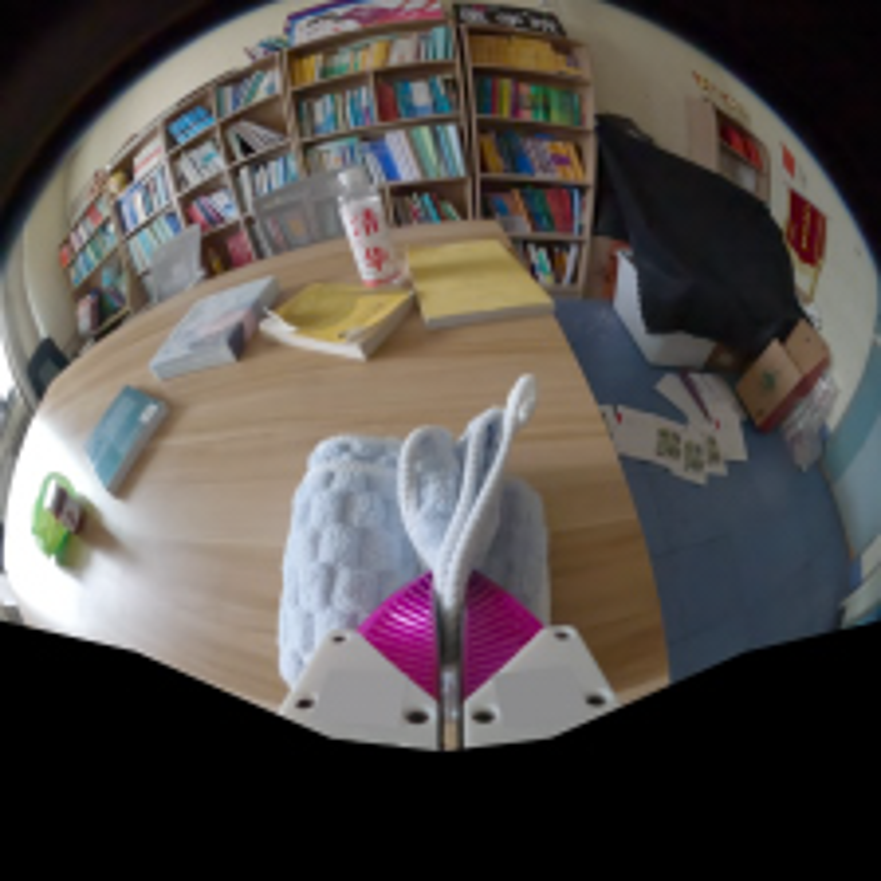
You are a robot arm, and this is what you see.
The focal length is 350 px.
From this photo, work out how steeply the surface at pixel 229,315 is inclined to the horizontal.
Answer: roughly 1°
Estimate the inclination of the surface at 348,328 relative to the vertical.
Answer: roughly 84°
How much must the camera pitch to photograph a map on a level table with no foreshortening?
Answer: roughly 38°
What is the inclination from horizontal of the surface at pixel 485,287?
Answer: roughly 0°
